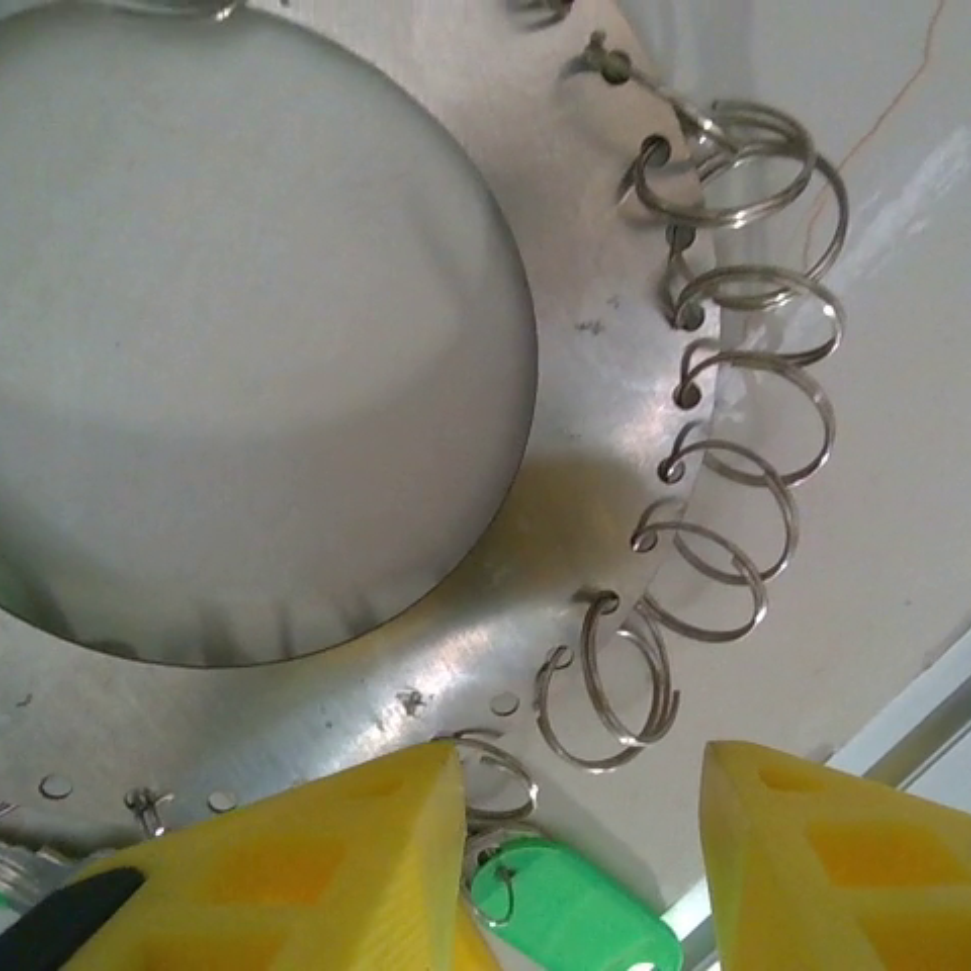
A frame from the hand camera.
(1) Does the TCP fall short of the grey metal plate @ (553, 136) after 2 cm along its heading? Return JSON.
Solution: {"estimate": true}
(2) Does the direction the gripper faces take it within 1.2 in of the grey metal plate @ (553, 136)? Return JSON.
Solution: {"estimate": false}
